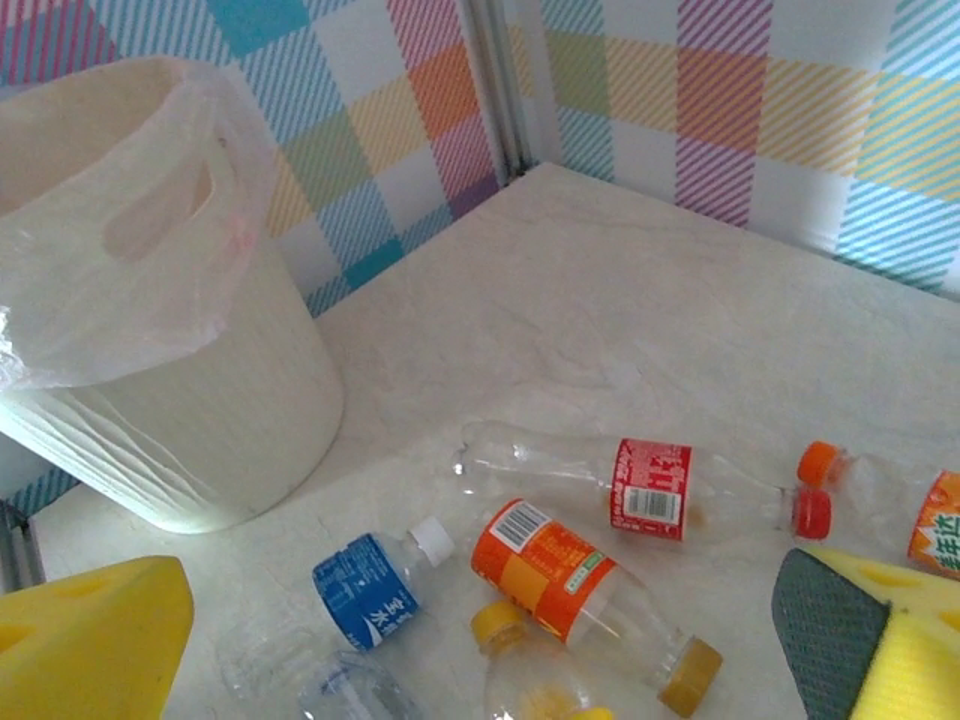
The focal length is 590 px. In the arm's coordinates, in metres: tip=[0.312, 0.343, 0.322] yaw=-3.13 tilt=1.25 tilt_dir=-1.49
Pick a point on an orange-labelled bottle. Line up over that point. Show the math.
Orange-labelled bottle: pixel (548, 567)
Where the gripper would land: below the picture
Error right in the picture ≈ -0.012 m
Error up in the picture ≈ 0.119 m
Picture right, in the arm's axes = (cos(yaw), sin(yaw)) = (cos(-3.13), sin(-3.13)) = (-1.000, -0.012)
Picture up, in the arm's axes = (-sin(yaw), cos(yaw)) = (0.012, -1.000)
Move = error right × picture right + error up × picture up = -0.012 × (-1.000, -0.012) + 0.119 × (0.012, -1.000) = (0.013, -0.119) m
Target = tip + move = (0.312, 0.343) + (0.013, -0.119) = (0.325, 0.224) m
Length of the move = √(0.013² + (-0.119)²) = 0.120 m
Lined up to begin with (within 0.02 m)? 0.120 ≥ 0.02, so no
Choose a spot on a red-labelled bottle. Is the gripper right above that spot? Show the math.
Red-labelled bottle: pixel (648, 488)
Where the gripper would land: below the picture
Error right in the picture ≈ 0.056 m
Error up in the picture ≈ 0.163 m
Picture right, in the arm's axes = (cos(yaw), sin(yaw)) = (cos(-3.13), sin(-3.13)) = (-1.000, -0.012)
Picture up, in the arm's axes = (-sin(yaw), cos(yaw)) = (0.012, -1.000)
Move = error right × picture right + error up × picture up = 0.056 × (-1.000, -0.012) + 0.163 × (0.012, -1.000) = (-0.054, -0.164) m
Target = tip + move = (0.312, 0.343) + (-0.054, -0.164) = (0.258, 0.179) m
Length of the move = √((-0.054)² + (-0.164)²) = 0.173 m
Lined up (within 0.02 m)? 0.173 ≥ 0.02, so no
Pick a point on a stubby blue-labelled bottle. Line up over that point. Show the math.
Stubby blue-labelled bottle: pixel (365, 596)
Where the gripper would land: below the picture
Error right in the picture ≈ -0.127 m
Error up in the picture ≈ 0.114 m
Picture right, in the arm's axes = (cos(yaw), sin(yaw)) = (cos(-3.13), sin(-3.13)) = (-1.000, -0.012)
Picture up, in the arm's axes = (-sin(yaw), cos(yaw)) = (0.012, -1.000)
Move = error right × picture right + error up × picture up = -0.127 × (-1.000, -0.012) + 0.114 × (0.012, -1.000) = (0.128, -0.112) m
Target = tip + move = (0.312, 0.343) + (0.128, -0.112) = (0.440, 0.231) m
Length of the move = √(0.128² + (-0.112)²) = 0.170 m
Lined up to begin with (within 0.02 m)? 0.170 ≥ 0.02, so no
